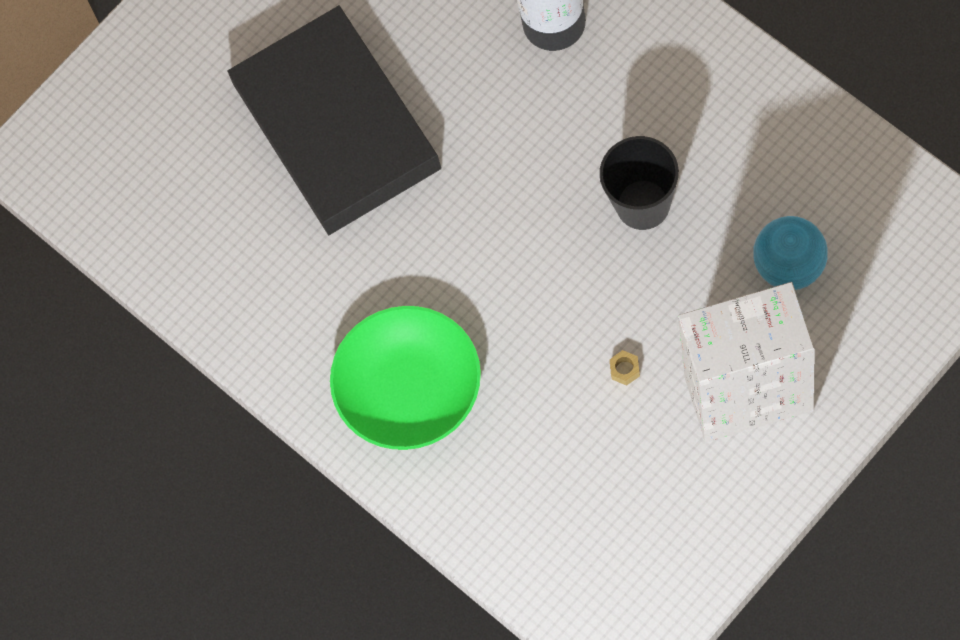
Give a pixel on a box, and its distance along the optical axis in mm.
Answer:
(748, 361), 2535 mm

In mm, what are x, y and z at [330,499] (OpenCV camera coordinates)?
(-179, 215, 3606)

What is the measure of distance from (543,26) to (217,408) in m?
1.022

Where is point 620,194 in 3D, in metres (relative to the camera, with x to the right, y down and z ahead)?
(0.129, -0.115, 2.775)

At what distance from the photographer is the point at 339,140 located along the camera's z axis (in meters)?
2.790

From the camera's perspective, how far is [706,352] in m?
2.541

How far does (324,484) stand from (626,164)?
38.69 inches

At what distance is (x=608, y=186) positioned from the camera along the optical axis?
2.729 m

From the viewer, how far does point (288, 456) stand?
3629 millimetres

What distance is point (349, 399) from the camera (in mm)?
2724

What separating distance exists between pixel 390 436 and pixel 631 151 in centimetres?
33.8

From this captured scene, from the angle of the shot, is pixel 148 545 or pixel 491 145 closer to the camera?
pixel 491 145

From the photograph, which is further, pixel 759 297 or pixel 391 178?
pixel 391 178

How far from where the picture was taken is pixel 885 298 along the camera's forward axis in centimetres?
272.2

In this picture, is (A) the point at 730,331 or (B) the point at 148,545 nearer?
(A) the point at 730,331

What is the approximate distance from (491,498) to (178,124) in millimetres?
479

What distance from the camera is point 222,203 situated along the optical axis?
9.245 feet

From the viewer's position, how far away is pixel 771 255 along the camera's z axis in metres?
2.684

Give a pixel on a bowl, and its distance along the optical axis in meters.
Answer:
[405, 378], 2.737 meters
